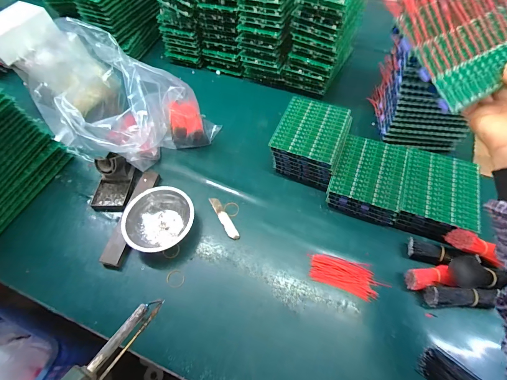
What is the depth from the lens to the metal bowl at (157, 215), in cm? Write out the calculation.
Edges: (120, 219), (194, 219)
Actual size across the line of sight ≈ 13.9 cm
Size in pixels = 194 - 120 = 74 px
Focal length ≈ 270 px
Distance = focal length × actual size / size in pixels = 270 × 13.9 / 74 = 50.7 cm
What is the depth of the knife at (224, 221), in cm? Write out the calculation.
Edges: (212, 198), (236, 239)
Actual size across the line of sight ≈ 9.3 cm
Size in pixels = √((236 - 212)² + (239 - 198)²) = 48 px
Distance = focal length × actual size / size in pixels = 270 × 9.3 / 48 = 52.3 cm
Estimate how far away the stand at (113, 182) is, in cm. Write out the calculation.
Edges: (113, 153), (113, 211)
Actual size across the line of sight ≈ 11.7 cm
Size in pixels = 211 - 153 = 58 px
Distance = focal length × actual size / size in pixels = 270 × 11.7 / 58 = 54.5 cm
